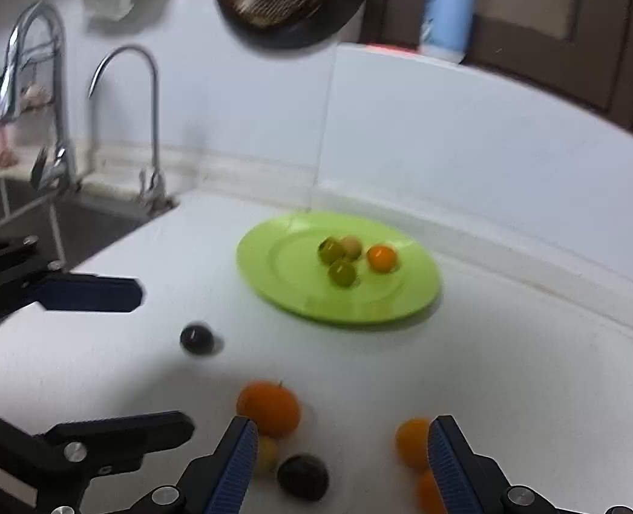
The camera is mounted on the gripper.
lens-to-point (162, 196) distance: 21.0 inches
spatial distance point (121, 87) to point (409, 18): 19.9 inches
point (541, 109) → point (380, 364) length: 14.0 inches
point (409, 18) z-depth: 17.1 inches
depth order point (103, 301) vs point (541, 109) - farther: Point (541, 109)
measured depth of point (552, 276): 16.8 inches
